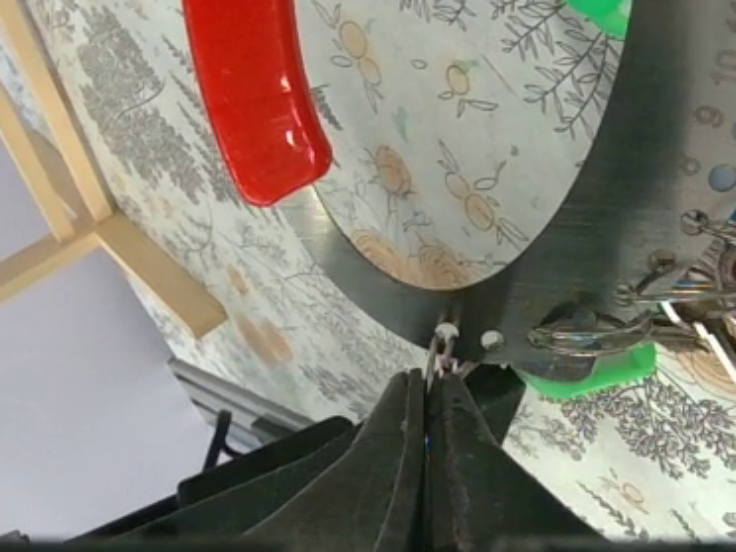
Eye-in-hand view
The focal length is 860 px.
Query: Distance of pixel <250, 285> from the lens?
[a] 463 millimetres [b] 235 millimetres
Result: a
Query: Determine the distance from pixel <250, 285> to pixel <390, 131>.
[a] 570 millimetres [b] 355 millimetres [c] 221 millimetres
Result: c
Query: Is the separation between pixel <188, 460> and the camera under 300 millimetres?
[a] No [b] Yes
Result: a
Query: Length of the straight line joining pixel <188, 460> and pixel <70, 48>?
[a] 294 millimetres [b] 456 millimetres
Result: b
